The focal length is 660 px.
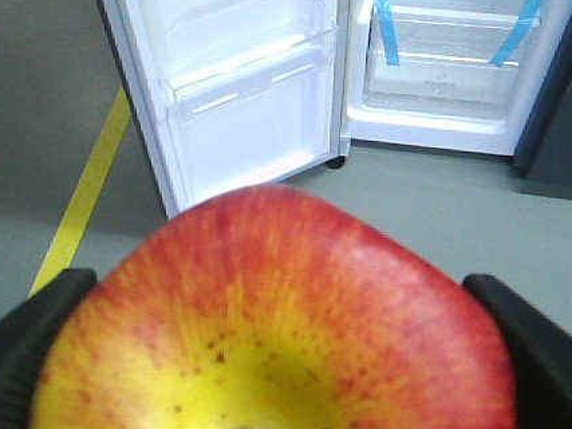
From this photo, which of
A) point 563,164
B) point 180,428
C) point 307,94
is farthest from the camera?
point 563,164

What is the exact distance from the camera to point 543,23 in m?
1.139

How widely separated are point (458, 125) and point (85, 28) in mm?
1008

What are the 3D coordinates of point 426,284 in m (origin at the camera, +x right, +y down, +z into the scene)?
(0.020, 0.010, 0.095)

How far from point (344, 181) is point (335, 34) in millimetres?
422

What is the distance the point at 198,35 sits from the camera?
0.951m

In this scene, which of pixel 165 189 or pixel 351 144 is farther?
pixel 351 144

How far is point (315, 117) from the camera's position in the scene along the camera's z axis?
49.25 inches

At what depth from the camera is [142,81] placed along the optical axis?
0.956 metres

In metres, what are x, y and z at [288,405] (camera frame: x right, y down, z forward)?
(0.000, 0.025, 0.090)

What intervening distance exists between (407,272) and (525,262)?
1.292 meters

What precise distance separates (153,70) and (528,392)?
2.982 feet

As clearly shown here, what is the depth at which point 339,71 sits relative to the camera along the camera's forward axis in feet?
3.852

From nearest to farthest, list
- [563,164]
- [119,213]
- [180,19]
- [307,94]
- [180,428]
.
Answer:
1. [180,428]
2. [180,19]
3. [307,94]
4. [563,164]
5. [119,213]

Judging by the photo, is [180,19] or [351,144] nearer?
[180,19]

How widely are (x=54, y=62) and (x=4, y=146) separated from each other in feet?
0.920

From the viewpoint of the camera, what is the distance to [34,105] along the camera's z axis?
1.579 m

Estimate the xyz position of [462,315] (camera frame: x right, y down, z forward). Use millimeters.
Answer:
(24, 14, 94)

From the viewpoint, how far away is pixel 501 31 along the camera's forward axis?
1191 millimetres

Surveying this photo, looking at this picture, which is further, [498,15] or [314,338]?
[498,15]

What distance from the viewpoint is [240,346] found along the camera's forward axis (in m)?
0.090

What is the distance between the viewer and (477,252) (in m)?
1.319

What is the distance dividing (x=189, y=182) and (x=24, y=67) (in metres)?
0.717
